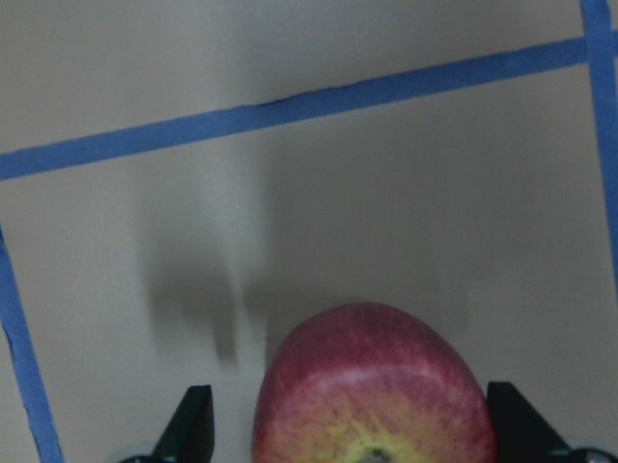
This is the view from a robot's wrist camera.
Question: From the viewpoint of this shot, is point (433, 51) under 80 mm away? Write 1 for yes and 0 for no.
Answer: 0

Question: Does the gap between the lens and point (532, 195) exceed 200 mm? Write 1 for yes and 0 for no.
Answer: 0

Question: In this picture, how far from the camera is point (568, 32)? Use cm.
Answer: The depth is 16.4 cm.

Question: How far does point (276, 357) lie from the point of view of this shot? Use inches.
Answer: 6.0 in.

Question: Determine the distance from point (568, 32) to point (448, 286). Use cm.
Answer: Around 10.4 cm, point to point.

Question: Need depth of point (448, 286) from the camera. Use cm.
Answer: 17.3 cm or so.

